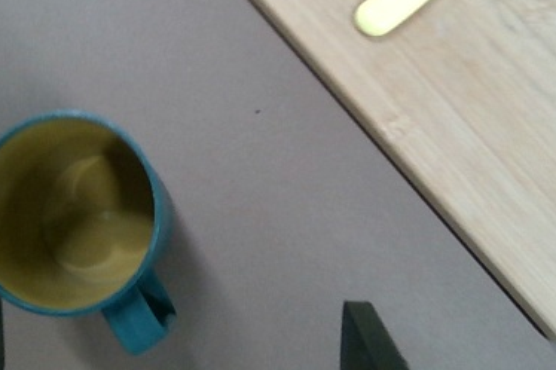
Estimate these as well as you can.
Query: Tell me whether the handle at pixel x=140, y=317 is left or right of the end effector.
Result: Left
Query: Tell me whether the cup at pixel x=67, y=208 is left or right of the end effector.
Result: Left
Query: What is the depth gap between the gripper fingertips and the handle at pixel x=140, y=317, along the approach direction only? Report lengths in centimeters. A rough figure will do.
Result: 7 centimeters
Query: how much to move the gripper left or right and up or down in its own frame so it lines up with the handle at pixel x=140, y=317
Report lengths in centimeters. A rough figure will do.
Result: Left by 2 centimeters, then down by 3 centimeters
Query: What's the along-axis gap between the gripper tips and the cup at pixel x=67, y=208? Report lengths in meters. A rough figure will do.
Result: 0.16 meters
